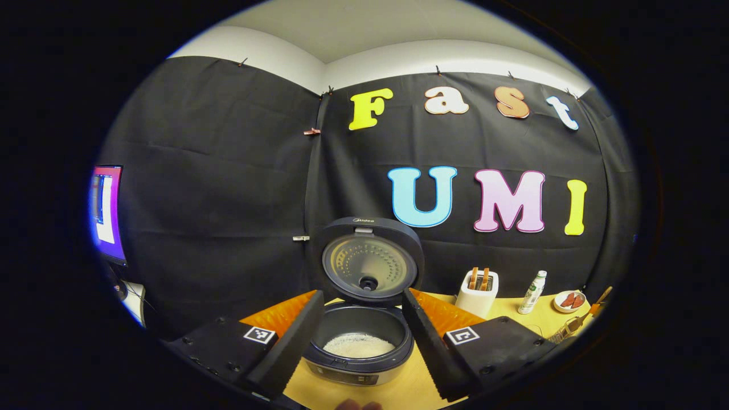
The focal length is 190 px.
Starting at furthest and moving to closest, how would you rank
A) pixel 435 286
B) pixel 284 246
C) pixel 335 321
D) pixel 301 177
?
pixel 301 177, pixel 284 246, pixel 435 286, pixel 335 321

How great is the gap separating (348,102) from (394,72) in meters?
0.419

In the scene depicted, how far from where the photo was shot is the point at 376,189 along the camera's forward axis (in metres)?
0.933

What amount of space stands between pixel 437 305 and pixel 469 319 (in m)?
0.031

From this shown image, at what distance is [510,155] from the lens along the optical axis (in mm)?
608

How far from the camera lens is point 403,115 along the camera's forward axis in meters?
0.863

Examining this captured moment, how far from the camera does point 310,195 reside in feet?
3.530

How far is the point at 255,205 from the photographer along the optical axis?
0.788 m

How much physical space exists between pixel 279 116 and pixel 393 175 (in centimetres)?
77.3

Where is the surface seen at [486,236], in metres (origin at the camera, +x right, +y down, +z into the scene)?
(0.539, 0.146, 0.669)

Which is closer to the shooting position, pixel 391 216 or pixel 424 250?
pixel 424 250

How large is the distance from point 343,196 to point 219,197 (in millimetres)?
661

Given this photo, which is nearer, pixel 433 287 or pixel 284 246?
pixel 433 287

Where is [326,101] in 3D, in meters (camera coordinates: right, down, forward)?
(-0.286, -0.893, 1.115)

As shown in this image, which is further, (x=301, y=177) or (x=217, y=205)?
(x=301, y=177)

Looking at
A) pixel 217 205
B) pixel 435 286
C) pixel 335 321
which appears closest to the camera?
pixel 335 321

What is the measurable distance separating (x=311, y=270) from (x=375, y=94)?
132.7 cm

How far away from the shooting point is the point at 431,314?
0.311 feet

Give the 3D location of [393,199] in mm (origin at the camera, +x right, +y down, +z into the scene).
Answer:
(140, -45, 883)

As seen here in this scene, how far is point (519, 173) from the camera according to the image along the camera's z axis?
0.588 m

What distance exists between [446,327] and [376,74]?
1.458 meters

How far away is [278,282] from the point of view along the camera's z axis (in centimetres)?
86.9

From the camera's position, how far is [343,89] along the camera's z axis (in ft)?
3.455
